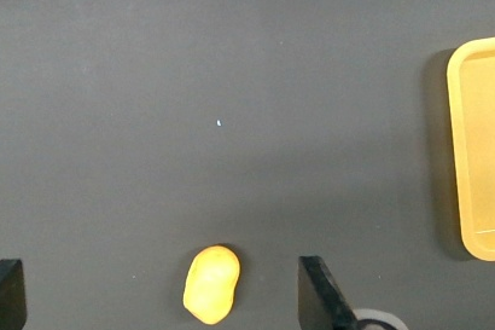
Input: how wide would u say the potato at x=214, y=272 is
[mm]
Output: Best guess: 58 millimeters.
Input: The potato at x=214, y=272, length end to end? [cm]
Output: Best guess, 8.9 centimeters.
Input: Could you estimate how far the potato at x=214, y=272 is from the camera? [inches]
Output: The depth is 21.4 inches.
